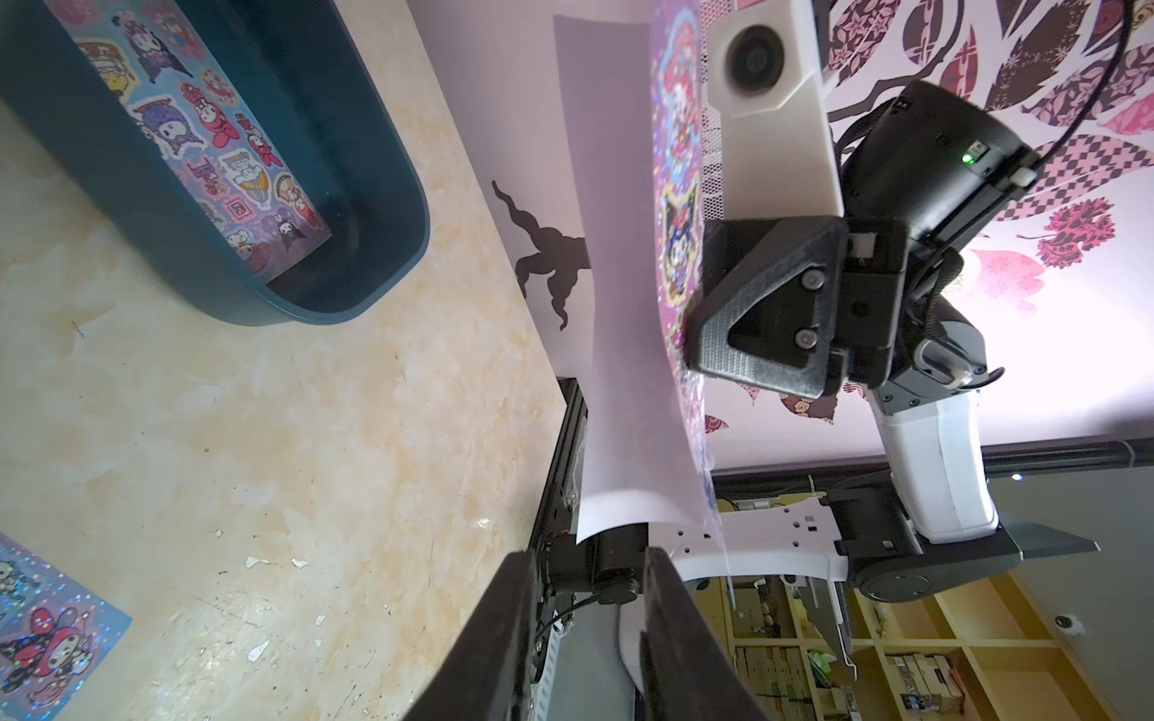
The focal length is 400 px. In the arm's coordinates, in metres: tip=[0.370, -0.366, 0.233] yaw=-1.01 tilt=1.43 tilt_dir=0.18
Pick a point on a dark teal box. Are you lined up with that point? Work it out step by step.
Dark teal box: at (387, 187)
Spot straight below the gripper: (65, 626)
Offset right in the image ~ -0.003 m
Offset up in the image ~ 0.257 m
Image right, in the arm's axes = (cos(yaw), sin(yaw)) = (cos(-1.01), sin(-1.01)) = (0.532, -0.847)
Image up, in the arm's axes = (-sin(yaw), cos(yaw)) = (0.847, 0.532)
Move = offset right * image right + offset up * image up = -0.003 * (0.532, -0.847) + 0.257 * (0.847, 0.532) = (0.216, 0.139) m
New position = tip + move = (0.370, -0.366) + (0.216, 0.139) = (0.586, -0.227) m
Length of the move = sqrt(0.216**2 + 0.139**2) = 0.257 m
Lined up (within 0.02 m)? 0.257 >= 0.02, so no
